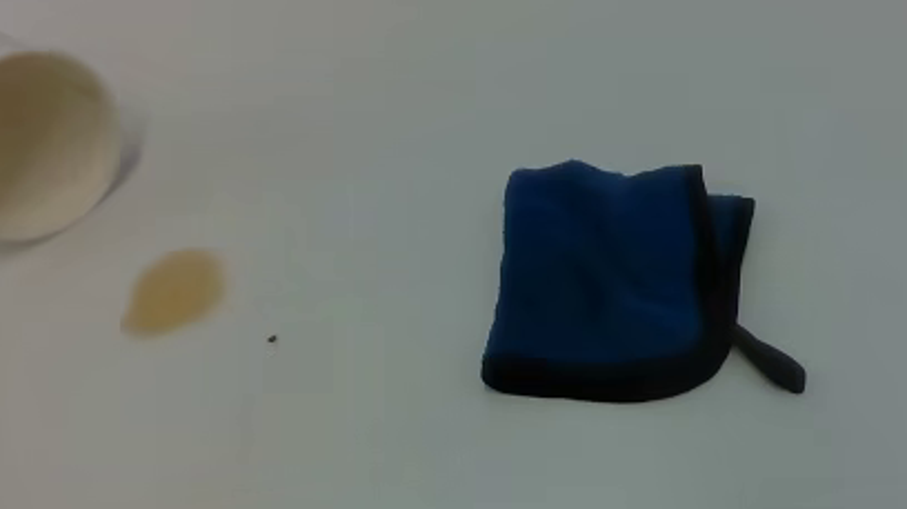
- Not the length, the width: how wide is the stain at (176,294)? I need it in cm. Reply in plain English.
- The true width of the stain at (176,294) is 4.6 centimeters.
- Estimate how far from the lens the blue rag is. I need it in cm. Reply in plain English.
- The distance between the lens and the blue rag is 59.1 centimeters.
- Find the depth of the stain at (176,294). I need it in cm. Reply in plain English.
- The stain at (176,294) is at a depth of 61.5 centimeters.
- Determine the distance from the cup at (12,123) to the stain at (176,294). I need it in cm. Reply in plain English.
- The 3D distance between the cup at (12,123) and the stain at (176,294) comes to 10.9 centimeters.
